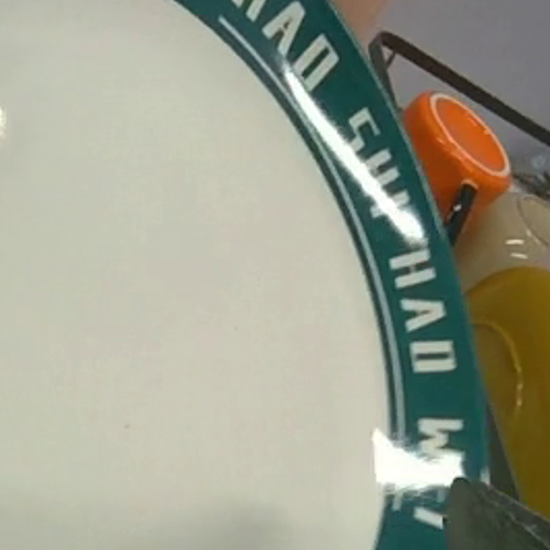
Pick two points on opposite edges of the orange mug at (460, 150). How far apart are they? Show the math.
Actual size ≈ 8.0 cm
Edges: (436, 94), (485, 209)
Apparent size = √((485 - 436)² + (209 - 94)²) = 125 px
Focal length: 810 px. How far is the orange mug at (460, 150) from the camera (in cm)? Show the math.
Distance = focal length × actual size / apparent size = 810 × 8.0 / 125 = 51.8 cm
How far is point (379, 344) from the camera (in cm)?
21.3
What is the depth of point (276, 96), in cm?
20.1
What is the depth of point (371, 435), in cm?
20.2
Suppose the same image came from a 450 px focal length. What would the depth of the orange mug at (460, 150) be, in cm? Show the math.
Distance = focal length × actual size / apparent size = 450 × 8.0 / 125 = 28.8 cm
